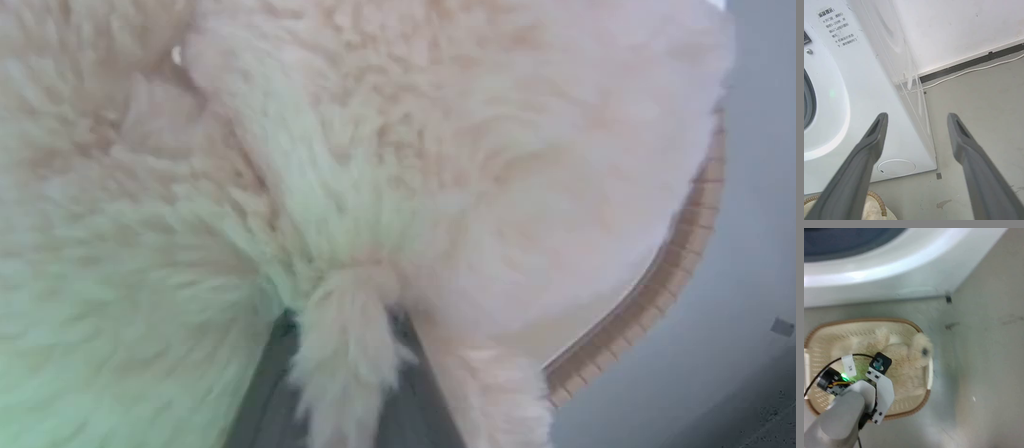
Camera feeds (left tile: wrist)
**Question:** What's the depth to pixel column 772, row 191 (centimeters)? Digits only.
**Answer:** 33.4

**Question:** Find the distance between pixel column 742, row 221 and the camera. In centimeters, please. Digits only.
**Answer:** 33.5

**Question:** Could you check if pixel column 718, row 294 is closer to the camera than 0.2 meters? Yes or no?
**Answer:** no

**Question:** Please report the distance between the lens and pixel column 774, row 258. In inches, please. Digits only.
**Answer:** 13.5

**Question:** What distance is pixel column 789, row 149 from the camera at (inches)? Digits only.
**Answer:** 13.0

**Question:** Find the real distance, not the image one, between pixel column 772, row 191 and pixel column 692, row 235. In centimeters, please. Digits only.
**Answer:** 24.4

